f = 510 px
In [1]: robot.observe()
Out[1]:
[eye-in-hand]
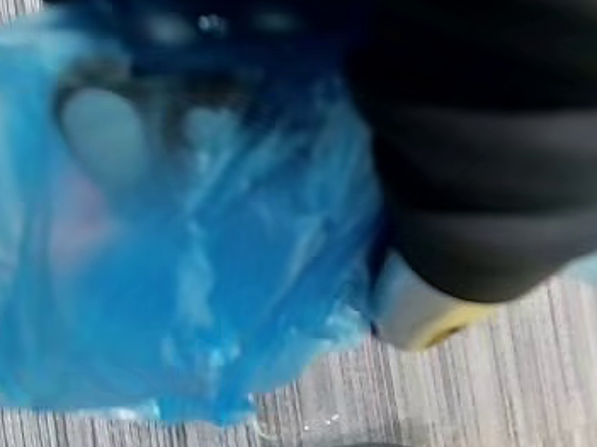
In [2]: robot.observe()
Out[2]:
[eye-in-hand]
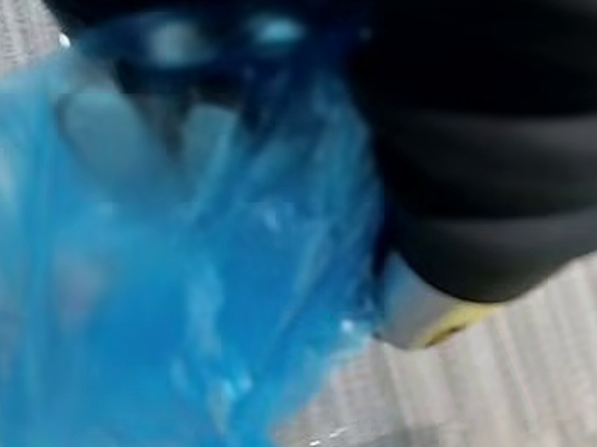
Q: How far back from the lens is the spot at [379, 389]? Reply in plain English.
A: The spot at [379, 389] sits 26.8 in from the camera.
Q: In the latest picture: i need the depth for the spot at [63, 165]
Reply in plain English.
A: The estimated depth of the spot at [63, 165] from the camera is 3.3 in.
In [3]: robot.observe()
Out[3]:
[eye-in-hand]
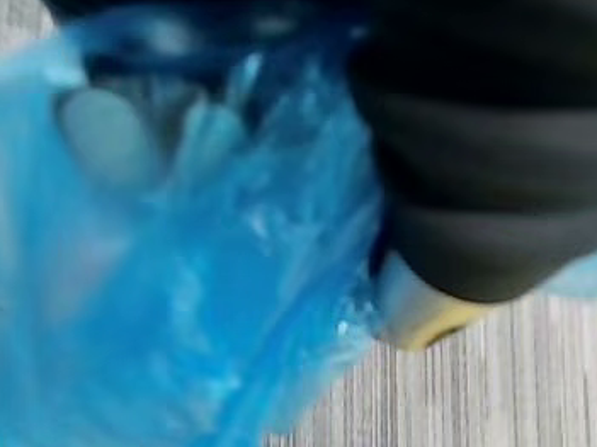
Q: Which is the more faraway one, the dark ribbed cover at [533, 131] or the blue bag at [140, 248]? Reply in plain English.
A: Between the dark ribbed cover at [533, 131] and the blue bag at [140, 248], the greater distance from the camera belongs to the blue bag.
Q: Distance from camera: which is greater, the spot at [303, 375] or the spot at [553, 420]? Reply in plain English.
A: Given the spot at [303, 375] and the spot at [553, 420], the farther one from the lens is the spot at [553, 420].
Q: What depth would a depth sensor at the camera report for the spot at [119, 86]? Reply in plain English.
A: The z-distance from the camera to the spot at [119, 86] is 3.0 in.
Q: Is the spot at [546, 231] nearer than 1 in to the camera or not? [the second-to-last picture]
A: Nope
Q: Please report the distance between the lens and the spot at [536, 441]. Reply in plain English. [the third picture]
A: The spot at [536, 441] is at a depth of 29.4 in.
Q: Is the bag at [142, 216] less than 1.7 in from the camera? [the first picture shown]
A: Nope
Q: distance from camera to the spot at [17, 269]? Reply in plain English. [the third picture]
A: The picture puts the spot at [17, 269] at a depth of 3.8 in.
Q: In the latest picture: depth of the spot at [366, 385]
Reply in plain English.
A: The camera is separated from the spot at [366, 385] by 26.5 in.
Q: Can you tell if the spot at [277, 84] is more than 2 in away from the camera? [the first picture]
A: Yep
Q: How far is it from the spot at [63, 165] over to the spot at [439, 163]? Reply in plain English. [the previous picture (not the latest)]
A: Straight-line distance, the spot at [63, 165] to the spot at [439, 163]: 2.3 in.
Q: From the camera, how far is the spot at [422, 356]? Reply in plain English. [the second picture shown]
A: The distance from the camera to the spot at [422, 356] is 28.5 in.
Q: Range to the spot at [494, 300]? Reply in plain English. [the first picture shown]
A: The z-distance from the camera to the spot at [494, 300] is 3.1 in.
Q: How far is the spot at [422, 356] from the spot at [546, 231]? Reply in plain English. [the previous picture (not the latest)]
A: The direct distance between the spot at [422, 356] and the spot at [546, 231] works out to 27.7 in.
